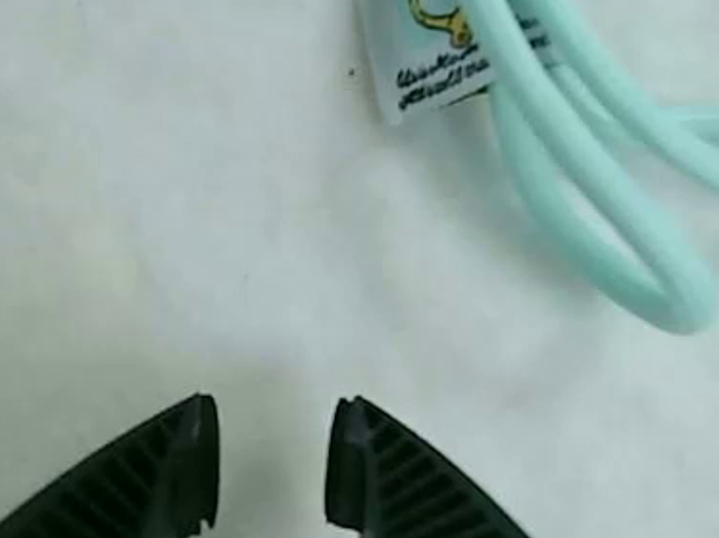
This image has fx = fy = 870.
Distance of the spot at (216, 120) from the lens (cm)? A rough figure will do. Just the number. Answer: 17
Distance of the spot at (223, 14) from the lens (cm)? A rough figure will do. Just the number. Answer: 17
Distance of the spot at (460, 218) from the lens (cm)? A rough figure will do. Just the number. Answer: 18
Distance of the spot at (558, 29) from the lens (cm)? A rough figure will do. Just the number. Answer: 17
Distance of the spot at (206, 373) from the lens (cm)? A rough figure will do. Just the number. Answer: 17
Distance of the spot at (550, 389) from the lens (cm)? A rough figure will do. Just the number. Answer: 19
